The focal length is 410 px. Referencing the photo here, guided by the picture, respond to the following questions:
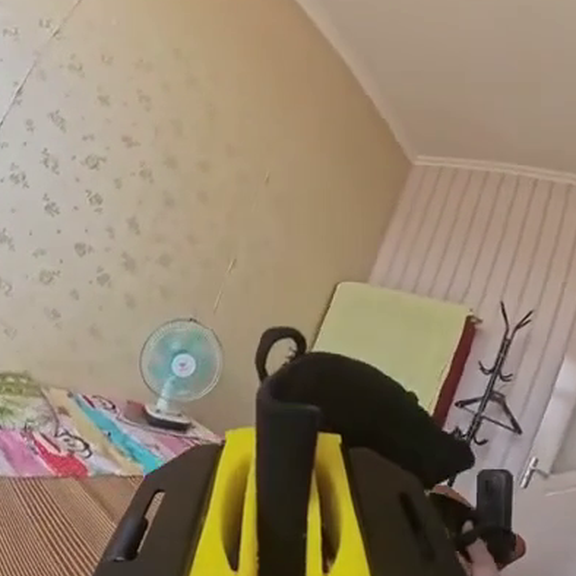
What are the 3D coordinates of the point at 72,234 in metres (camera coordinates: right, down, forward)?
(-1.027, -0.317, 1.907)

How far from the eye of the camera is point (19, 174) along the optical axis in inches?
66.09

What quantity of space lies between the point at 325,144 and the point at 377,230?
97.9 centimetres

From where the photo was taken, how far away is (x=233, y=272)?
2.67 metres

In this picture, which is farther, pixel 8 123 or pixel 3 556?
pixel 8 123

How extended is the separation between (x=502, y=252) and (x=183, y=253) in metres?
2.45

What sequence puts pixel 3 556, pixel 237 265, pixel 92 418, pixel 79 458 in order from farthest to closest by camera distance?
pixel 237 265, pixel 92 418, pixel 79 458, pixel 3 556

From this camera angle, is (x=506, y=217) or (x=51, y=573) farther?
(x=506, y=217)

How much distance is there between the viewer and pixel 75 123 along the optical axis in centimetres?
184.5

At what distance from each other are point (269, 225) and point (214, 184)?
0.52 m

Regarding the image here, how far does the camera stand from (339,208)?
330.6cm

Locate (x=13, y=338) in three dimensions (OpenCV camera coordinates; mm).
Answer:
(-1279, 145, 1708)

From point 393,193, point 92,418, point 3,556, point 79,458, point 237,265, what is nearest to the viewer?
point 3,556

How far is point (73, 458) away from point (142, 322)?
1130 mm

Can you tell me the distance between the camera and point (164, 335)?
2021 mm

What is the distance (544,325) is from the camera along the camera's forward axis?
279.2 centimetres

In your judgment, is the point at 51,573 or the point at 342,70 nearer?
the point at 51,573

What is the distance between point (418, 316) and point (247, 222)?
1383mm

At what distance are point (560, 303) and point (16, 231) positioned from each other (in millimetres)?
3443

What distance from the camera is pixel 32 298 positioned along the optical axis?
70.01 inches

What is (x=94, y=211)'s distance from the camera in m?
1.98

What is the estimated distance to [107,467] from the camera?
47.19 inches

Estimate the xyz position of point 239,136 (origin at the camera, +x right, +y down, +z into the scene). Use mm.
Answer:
(-291, -942, 2551)
